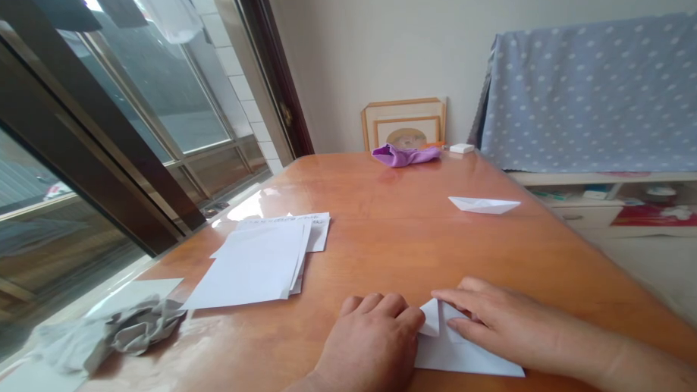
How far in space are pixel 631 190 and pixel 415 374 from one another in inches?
79.04

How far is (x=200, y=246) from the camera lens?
54.5cm

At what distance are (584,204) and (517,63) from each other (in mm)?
1011

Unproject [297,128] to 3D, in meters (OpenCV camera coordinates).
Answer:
(-0.263, -0.464, 1.357)

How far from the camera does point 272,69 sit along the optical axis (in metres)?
1.19

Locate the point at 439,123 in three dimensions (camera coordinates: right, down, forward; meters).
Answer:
(0.537, -0.557, 1.419)

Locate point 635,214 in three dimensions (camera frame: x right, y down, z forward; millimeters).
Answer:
(1666, 138, 1246)

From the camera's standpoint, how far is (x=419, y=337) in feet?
0.80

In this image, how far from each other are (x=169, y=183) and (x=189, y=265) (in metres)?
0.34

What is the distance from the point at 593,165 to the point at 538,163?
28.8cm

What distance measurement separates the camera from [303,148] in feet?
4.70

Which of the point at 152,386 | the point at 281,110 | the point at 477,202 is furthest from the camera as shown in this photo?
the point at 281,110

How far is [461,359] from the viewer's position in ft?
0.72

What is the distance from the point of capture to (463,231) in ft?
1.46

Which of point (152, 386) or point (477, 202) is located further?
point (477, 202)

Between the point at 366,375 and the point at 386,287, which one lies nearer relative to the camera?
the point at 366,375

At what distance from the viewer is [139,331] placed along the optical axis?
31.5cm

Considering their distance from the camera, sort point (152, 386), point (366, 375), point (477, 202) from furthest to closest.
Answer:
point (477, 202)
point (152, 386)
point (366, 375)

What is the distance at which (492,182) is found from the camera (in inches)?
27.24

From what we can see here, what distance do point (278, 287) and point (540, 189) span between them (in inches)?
64.20

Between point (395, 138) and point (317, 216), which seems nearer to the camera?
point (317, 216)

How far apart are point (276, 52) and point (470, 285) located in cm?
140.1

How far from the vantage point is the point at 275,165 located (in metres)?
1.52
